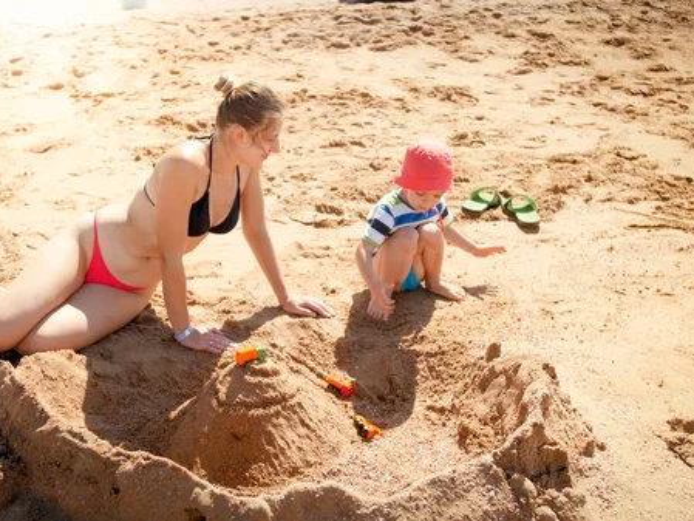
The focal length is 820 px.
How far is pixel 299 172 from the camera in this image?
5.23 m

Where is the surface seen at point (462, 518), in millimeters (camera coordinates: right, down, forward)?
(334, 746, 2398)

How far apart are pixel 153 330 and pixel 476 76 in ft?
13.8

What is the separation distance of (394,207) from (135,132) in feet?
9.04

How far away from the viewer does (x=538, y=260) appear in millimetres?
4345

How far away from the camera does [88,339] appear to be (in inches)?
130

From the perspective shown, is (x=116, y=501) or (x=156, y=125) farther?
(x=156, y=125)

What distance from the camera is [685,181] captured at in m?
5.20

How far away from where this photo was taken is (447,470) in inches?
96.3

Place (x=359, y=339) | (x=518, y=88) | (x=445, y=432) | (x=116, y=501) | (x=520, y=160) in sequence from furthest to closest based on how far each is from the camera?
1. (x=518, y=88)
2. (x=520, y=160)
3. (x=359, y=339)
4. (x=445, y=432)
5. (x=116, y=501)

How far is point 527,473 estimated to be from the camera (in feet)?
8.43

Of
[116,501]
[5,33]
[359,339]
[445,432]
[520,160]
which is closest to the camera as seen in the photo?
[116,501]

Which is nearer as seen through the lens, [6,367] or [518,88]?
[6,367]

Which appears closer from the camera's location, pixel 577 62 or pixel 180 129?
pixel 180 129

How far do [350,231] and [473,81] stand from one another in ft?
8.68

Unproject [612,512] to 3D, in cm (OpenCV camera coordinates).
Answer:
(84, 80, 266)

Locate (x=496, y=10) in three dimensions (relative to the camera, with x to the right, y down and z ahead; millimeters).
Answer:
(1475, -2470, 8200)

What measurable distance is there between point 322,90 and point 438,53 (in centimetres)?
137

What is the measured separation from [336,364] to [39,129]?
352cm

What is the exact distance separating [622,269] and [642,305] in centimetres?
38

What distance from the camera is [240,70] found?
22.5 feet

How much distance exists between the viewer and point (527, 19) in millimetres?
7960

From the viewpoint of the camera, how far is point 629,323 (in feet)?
12.3
